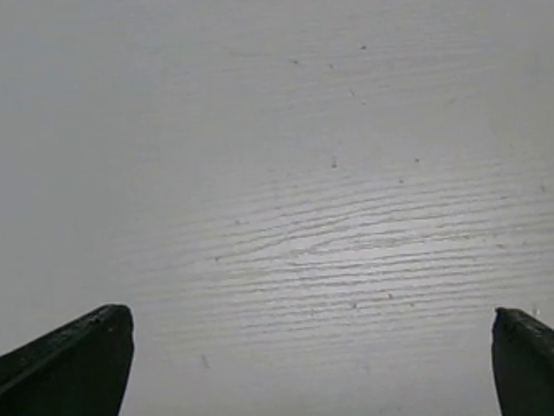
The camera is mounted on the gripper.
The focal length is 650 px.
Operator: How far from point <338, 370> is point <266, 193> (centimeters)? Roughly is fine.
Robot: The distance is about 10 cm.
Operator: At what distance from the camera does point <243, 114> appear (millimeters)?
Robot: Close to 348 mm.
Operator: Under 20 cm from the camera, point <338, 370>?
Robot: no
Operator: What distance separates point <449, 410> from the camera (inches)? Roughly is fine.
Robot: Estimated at 12 in.
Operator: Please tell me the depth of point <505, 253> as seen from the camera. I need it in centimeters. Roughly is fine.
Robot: 32 cm from the camera.
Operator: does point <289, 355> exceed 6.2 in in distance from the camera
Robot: yes
